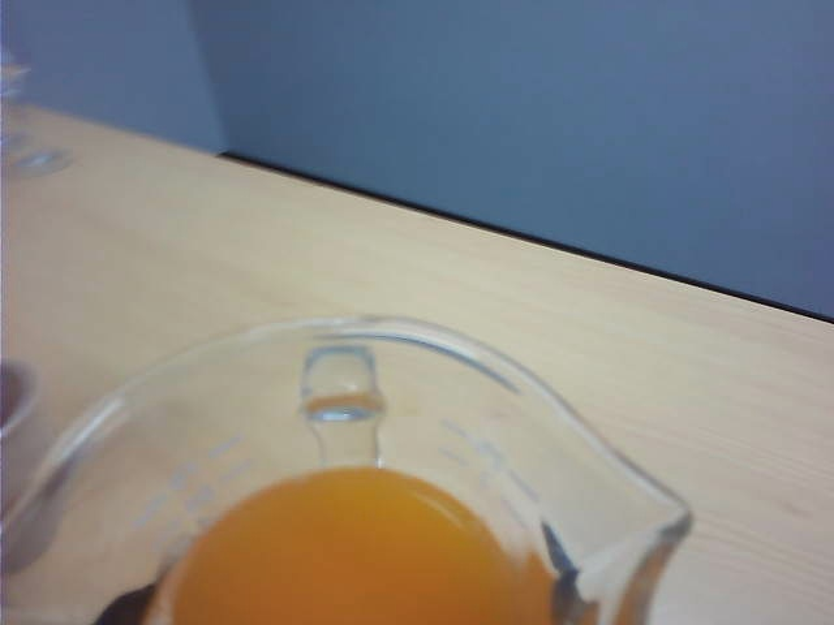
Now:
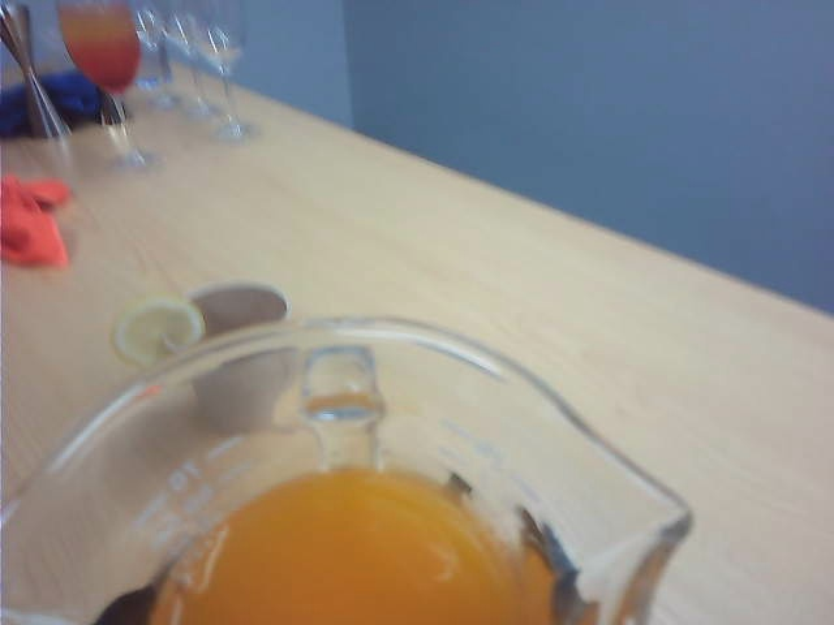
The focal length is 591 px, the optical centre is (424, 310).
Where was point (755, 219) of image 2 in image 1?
[630, 187]
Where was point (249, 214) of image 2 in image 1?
[49, 259]
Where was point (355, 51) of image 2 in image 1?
[210, 59]
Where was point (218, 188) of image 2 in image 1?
[12, 232]
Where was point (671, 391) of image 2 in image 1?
[547, 402]
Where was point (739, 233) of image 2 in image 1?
[618, 203]
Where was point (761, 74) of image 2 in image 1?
[615, 43]
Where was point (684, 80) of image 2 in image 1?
[544, 57]
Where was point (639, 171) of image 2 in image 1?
[515, 153]
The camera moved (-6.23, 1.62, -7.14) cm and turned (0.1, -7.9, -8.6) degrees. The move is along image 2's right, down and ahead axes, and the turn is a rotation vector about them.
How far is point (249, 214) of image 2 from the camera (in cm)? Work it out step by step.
In image 1: (49, 259)
Lens distortion: small
Corrected for the turn = (49, 259) rotated by (-0.1, 7.9, 8.6) degrees = (165, 218)
Disparity in x = 165 - 249 = -84 px
Pixels from centre = 165 - 424 = -259 px
Depth = (focal length * move right - pixels from centre * move ahead) / disparity = (591 * (-6.23) - (-259) * (-7.14)) / (-84) = (-3681.93 - 1849.26) / (-84) = -5531.19 / (-84) = 65.8 cm
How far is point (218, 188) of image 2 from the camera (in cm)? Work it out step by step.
In image 1: (12, 232)
Lens distortion: small
Corrected for the turn = (12, 232) rotated by (-0.1, 7.9, 8.6) degrees = (137, 189)
Disparity in x = 137 - 218 = -81 px
Pixels from centre = 137 - 424 = -287 px
Depth = (focal length * move right - pixels from centre * move ahead) / disparity = (591 * (-6.23) - (-287) * (-7.14)) / (-81) = (-3681.93 - 2049.18) / (-81) = -5731.11 / (-81) = 70.8 cm
